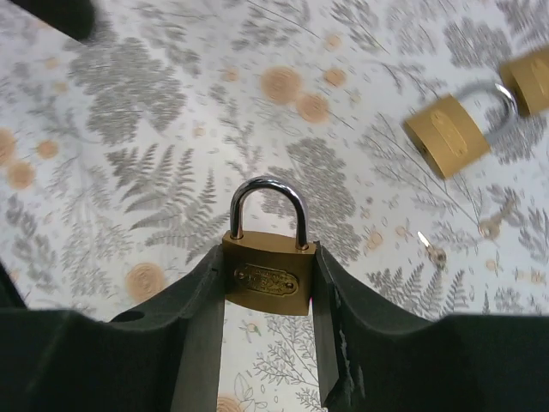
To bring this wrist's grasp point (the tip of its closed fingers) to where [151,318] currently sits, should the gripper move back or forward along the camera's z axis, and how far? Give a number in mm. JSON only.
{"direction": "back", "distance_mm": 77}

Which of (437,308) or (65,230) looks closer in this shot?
(437,308)

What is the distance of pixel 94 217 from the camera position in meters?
0.34

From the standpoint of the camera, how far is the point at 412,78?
33.1 cm

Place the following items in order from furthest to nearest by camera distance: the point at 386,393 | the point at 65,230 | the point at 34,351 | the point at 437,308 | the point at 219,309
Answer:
1. the point at 65,230
2. the point at 437,308
3. the point at 219,309
4. the point at 386,393
5. the point at 34,351

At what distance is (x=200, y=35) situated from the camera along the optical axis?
0.35 meters

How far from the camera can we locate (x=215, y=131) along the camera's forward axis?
338 millimetres

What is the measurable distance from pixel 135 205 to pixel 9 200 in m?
0.14

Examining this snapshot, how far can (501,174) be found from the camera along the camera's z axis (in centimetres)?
31.8

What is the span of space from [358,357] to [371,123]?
30.1 centimetres

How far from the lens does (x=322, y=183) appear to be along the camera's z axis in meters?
0.33

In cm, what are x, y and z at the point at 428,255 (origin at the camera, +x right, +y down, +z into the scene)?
(14.5, 4.3, 31.6)

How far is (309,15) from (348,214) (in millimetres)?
206

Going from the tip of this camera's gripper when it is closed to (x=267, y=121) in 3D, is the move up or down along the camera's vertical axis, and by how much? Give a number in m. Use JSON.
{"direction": "up", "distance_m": 0.107}

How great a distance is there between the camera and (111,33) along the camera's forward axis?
35.4 centimetres

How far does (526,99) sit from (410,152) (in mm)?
113

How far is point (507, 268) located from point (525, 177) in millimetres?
88

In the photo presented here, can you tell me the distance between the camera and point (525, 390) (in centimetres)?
3.0

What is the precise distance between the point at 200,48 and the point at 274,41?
0.08m

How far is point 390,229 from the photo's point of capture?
12.60 inches

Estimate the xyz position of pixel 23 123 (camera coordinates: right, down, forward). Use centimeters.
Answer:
(-26.5, -9.1, 35.1)

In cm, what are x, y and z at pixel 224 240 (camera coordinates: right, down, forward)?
(-1.9, 1.2, 13.0)

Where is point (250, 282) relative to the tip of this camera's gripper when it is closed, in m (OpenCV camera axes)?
(-0.008, 0.009, -0.018)

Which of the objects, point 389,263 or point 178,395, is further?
point 389,263

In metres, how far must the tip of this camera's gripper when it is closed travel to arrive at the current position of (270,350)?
0.20

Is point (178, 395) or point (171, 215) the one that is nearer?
point (178, 395)

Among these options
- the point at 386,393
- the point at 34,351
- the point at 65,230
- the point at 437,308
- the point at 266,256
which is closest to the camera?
the point at 34,351
